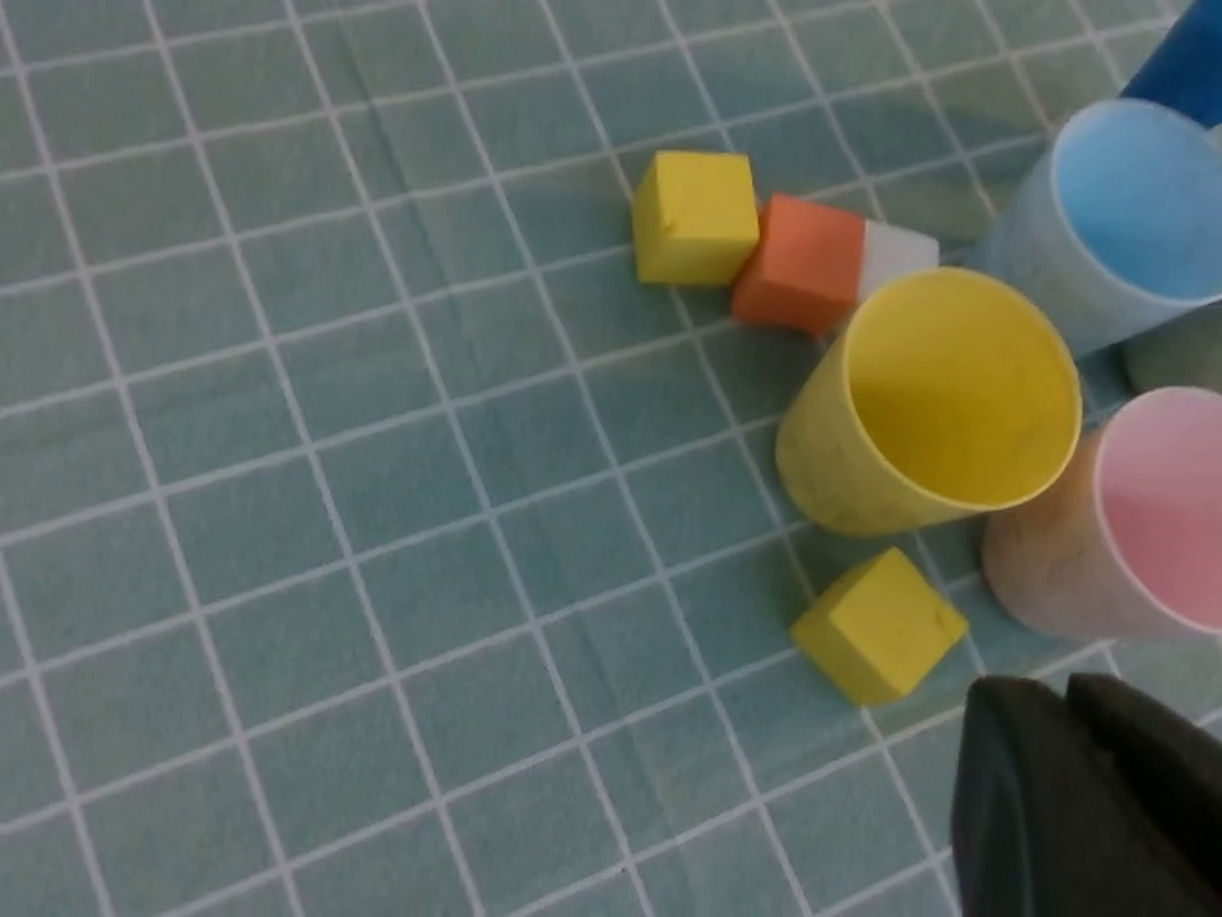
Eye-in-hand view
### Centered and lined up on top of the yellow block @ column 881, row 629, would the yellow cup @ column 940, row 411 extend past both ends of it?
Yes

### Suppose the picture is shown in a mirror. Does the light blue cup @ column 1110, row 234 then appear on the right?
No

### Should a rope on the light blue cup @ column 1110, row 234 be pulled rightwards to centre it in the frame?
No

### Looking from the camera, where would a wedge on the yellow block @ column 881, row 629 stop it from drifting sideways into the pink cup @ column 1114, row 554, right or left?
Right

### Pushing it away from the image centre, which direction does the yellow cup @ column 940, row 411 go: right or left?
Right

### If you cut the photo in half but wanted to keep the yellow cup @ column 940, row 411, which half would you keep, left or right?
Right

